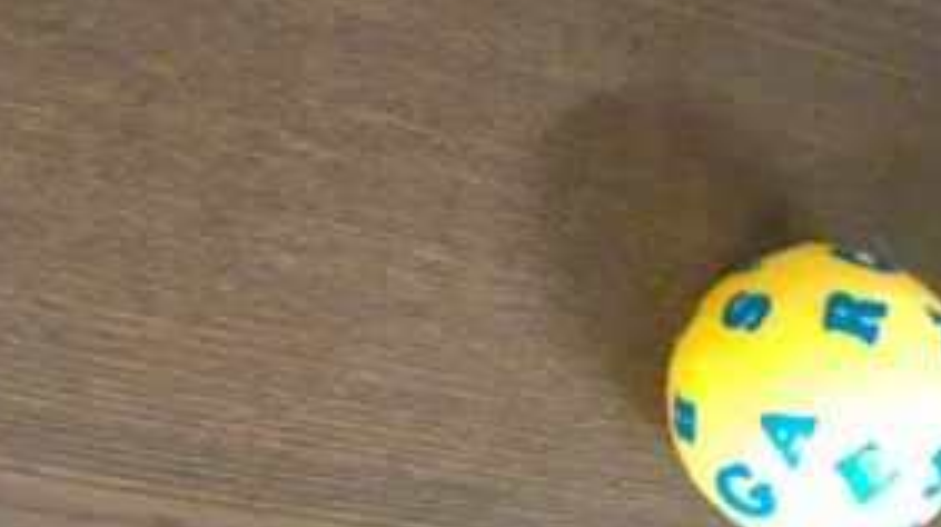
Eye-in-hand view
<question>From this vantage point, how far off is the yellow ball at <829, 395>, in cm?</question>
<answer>Its depth is about 21.1 centimetres.</answer>
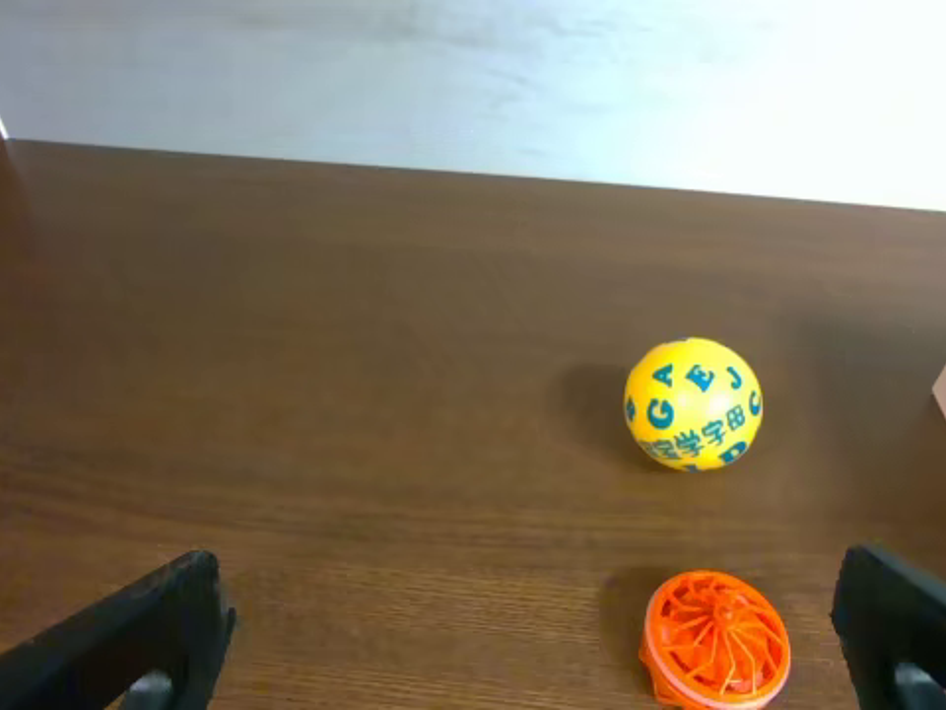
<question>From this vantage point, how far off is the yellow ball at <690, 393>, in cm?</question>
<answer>Its depth is about 28.5 centimetres.</answer>
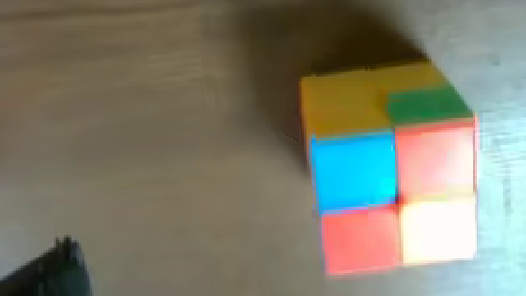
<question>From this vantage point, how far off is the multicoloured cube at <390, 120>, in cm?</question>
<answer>Its depth is about 16.3 centimetres.</answer>
